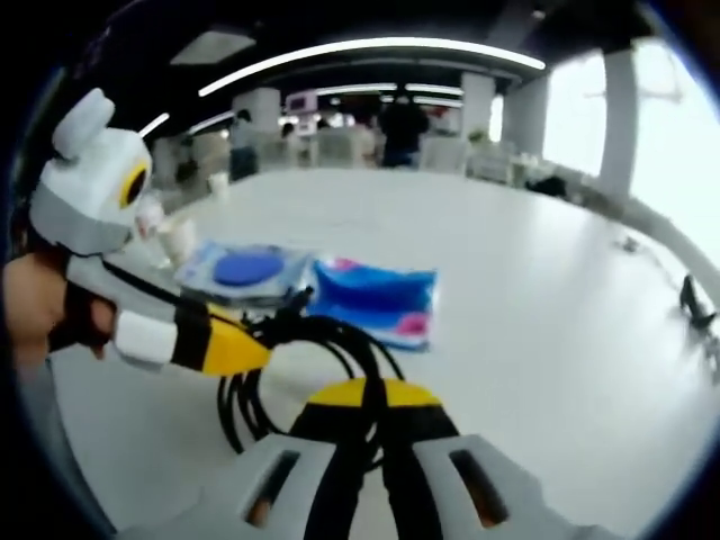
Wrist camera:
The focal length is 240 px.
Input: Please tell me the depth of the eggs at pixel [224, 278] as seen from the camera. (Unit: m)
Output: No eggs in view, so I can't say.
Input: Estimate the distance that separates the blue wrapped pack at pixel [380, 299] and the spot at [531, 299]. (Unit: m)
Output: Approximately 0.194 m.
